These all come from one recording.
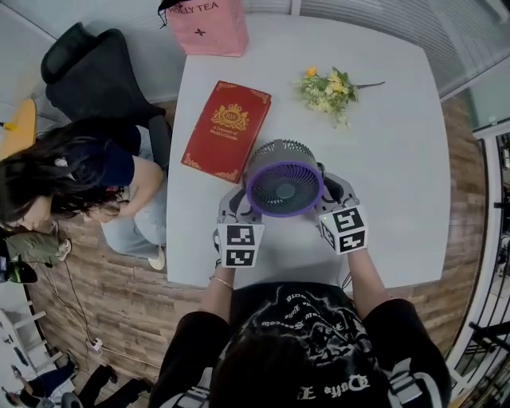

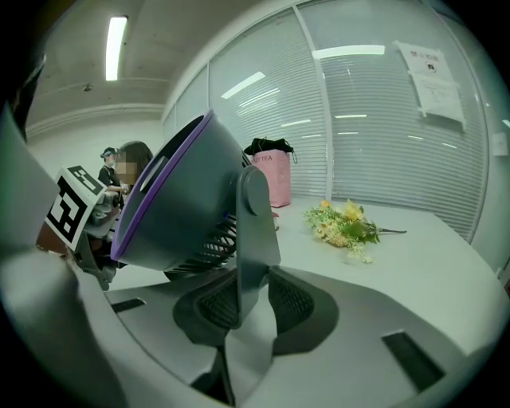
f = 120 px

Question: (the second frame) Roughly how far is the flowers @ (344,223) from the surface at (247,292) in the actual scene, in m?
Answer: 0.247 metres.

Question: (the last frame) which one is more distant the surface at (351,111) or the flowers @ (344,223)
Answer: The surface at (351,111).

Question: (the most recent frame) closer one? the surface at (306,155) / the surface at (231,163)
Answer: The surface at (231,163).

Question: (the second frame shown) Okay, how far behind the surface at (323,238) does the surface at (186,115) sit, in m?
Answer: 1.097 metres.

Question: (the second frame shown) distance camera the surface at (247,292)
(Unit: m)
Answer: 0.093 metres.

